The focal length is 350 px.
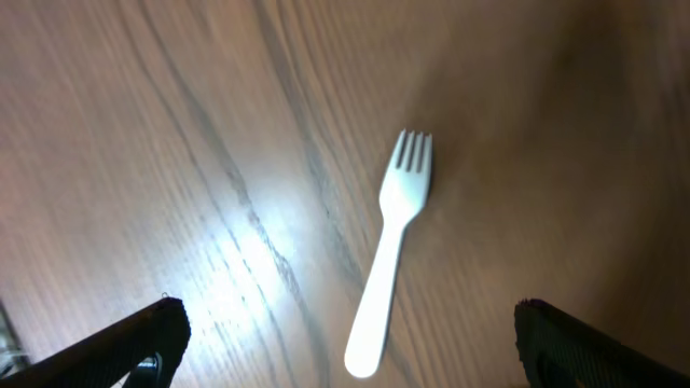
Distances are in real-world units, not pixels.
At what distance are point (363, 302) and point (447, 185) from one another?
0.302 feet

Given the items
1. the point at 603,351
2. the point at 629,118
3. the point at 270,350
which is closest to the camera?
the point at 603,351

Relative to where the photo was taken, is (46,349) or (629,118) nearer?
(629,118)

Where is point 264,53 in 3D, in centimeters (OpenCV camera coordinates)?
(-5.2, -8.9, 21.9)

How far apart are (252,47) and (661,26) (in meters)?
0.24

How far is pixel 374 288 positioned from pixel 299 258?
2.08 inches

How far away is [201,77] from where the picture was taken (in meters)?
0.22

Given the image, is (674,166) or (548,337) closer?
(548,337)

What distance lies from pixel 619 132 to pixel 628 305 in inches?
4.21

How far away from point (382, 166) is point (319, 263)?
75 mm

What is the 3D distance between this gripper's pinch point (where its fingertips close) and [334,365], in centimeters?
16.4

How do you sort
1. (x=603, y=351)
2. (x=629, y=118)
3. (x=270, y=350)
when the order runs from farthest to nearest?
(x=270, y=350) → (x=629, y=118) → (x=603, y=351)

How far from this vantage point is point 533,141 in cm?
21.0

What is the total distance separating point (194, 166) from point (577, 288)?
0.26 meters

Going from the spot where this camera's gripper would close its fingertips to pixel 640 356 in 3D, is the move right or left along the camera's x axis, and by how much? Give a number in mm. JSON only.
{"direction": "right", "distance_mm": 54}

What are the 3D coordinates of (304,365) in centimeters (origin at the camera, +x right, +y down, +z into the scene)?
(-2.9, 11.7, 23.9)

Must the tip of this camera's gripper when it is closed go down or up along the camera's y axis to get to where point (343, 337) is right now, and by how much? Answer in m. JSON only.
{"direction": "down", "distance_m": 0.062}

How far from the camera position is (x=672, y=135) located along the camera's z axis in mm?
202

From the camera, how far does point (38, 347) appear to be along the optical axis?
0.26 m

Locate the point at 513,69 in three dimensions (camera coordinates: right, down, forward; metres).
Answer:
(0.099, -0.075, 0.206)

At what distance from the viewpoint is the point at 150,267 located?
0.24 metres

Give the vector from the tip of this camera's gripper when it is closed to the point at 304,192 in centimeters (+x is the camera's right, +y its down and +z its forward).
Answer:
(-2.7, -3.5, 13.1)

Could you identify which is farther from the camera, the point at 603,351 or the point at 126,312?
the point at 126,312

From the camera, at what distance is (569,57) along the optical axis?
0.665 feet

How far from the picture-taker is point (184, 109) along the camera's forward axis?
0.23m

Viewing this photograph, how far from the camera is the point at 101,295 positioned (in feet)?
0.81

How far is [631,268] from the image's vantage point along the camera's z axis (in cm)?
21.2
